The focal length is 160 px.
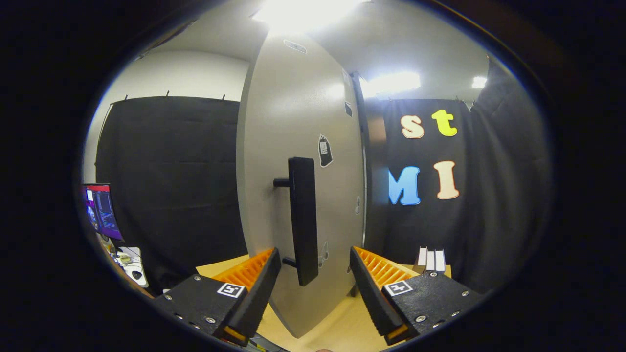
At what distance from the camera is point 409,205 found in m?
0.937

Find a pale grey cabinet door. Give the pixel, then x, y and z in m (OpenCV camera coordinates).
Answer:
[274,130], at (-0.052, -0.070, 0.177)

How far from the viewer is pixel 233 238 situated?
3.552 ft

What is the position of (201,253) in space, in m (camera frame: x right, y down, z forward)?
(-0.874, 0.616, 0.845)

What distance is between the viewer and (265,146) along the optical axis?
6.55 inches

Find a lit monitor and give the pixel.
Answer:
(102, 211)

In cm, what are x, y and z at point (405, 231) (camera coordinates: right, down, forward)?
(59.8, 38.8, 92.9)

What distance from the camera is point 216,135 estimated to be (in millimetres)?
999

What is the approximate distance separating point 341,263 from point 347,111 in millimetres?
443

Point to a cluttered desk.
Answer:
(129, 266)

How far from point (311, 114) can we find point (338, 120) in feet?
0.346

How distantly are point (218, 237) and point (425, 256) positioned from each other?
1.286 metres

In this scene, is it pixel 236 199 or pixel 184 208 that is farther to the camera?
pixel 236 199

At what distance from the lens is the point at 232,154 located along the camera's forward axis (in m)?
1.107

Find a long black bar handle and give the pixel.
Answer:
[303,220]

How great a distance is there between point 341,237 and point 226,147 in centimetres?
114.9

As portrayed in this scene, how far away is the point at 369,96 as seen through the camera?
515mm

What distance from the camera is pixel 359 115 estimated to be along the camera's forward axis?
0.452 meters

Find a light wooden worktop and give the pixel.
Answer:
(342, 327)

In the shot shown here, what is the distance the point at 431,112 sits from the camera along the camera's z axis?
88.8 centimetres

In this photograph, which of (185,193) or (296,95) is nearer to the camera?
(296,95)
